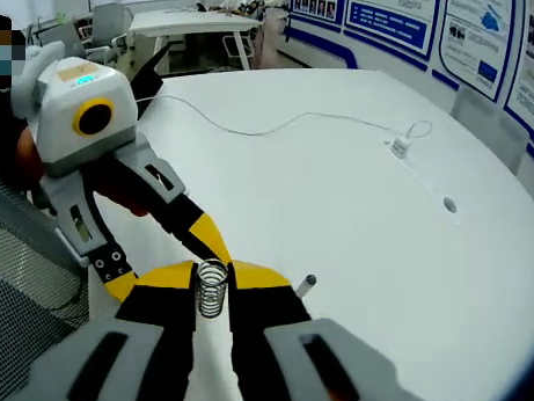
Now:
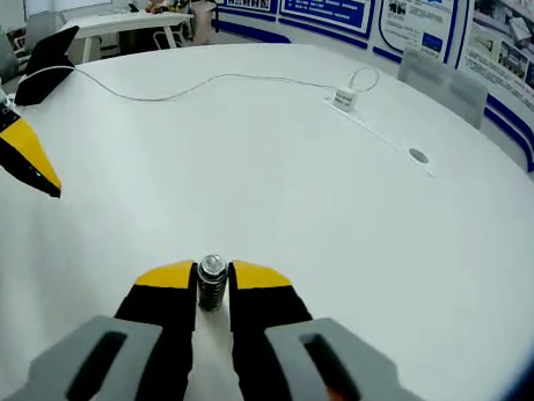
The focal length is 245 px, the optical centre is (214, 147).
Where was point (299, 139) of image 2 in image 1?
[360, 185]
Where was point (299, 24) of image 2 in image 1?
[363, 38]
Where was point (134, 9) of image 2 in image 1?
[202, 9]
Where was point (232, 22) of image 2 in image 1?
[297, 28]
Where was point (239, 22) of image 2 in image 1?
[304, 29]
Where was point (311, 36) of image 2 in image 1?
[373, 52]
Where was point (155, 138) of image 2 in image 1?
[253, 174]
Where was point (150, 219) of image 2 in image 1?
[255, 243]
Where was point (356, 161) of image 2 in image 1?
[399, 208]
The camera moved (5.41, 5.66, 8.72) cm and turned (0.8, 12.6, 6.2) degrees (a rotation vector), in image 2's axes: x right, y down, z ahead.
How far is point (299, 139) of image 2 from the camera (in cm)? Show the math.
In image 1: (360, 185)
Lens distortion: too large to triangulate
Depth: about 30.9 cm
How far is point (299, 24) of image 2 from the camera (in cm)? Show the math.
In image 1: (363, 38)
Lens distortion: too large to triangulate
Depth: about 236.0 cm
